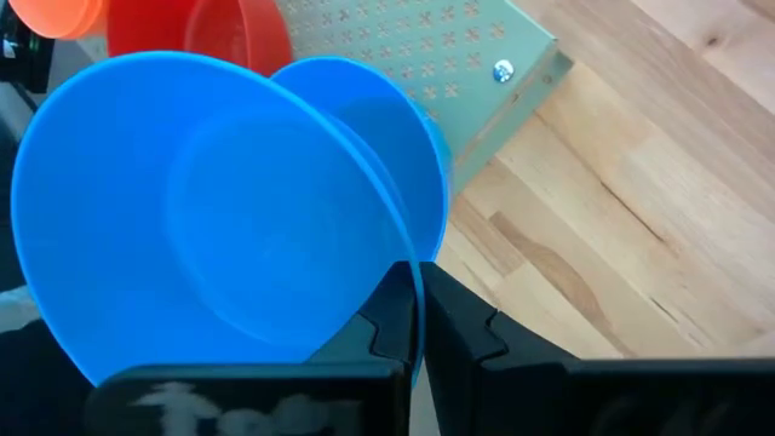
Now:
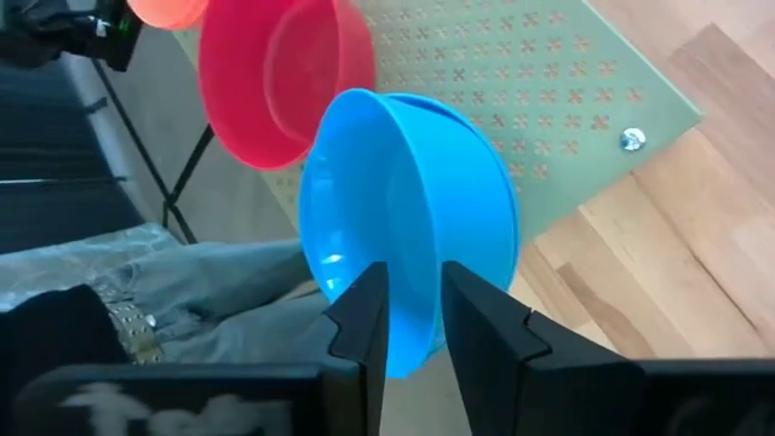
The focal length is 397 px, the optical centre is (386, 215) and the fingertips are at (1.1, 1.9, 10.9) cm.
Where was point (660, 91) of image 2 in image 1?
[517, 23]
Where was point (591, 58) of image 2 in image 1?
[457, 2]
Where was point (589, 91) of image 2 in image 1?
[459, 32]
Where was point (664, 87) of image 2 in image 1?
[519, 19]
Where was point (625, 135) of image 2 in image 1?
[496, 68]
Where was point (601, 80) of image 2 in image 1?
[467, 21]
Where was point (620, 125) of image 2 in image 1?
[491, 59]
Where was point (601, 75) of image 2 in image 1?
[467, 16]
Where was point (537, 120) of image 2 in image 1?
[420, 68]
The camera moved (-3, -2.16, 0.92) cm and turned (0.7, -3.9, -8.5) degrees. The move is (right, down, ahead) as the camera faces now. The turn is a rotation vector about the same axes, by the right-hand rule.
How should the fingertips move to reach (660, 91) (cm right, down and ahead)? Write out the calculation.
Same point in image 1: (517, 23)
Lens distortion: small
With the camera's turn undone = (517, 23) rotated by (-0.7, 3.9, 8.5) degrees = (574, 48)
Parallax in x = 574 - 660 = -86 px
Pixels from centre = 574 - 386 = 188 px
Depth = (focal length · move right - pixels from centre · move ahead) / parallax = (397 · (-3) - 188 · 0.92) / (-86) = (-1191 - 172.96) / (-86) = -1363.96 / (-86) = 15.9 cm
Right of the camera ≈ 11.2 cm
Down from the camera ≈ -5.0 cm
Offset = (right, down, depth) - fingertips = (11.2, -5.0, 15.9) - (1.1, 1.9, 10.9) = (10.1, -6.9, 5.0) cm
Would closing now pinch that exact spot? no
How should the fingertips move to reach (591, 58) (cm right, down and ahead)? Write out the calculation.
Same point in image 1: (457, 2)
Lens distortion: small
With the camera's turn undone = (457, 2) rotated by (-0.7, 3.9, 8.5) degrees = (516, 20)
Parallax in x = 516 - 591 = -75 px
Pixels from centre = 516 - 386 = 130 px
Depth = (focal length · move right - pixels from centre · move ahead) / parallax = (397 · (-3) - 130 · 0.92) / (-75) = (-1191 - 119.6) / (-75) = -1310.6 / (-75) = 17.5 cm
Right of the camera ≈ 9.2 cm
Down from the camera ≈ -7.0 cm
Offset = (right, down, depth) - fingertips = (9.2, -7.0, 17.5) - (1.1, 1.9, 10.9) = (8.1, -8.9, 6.6) cm
Would closing now pinch that exact spot? no
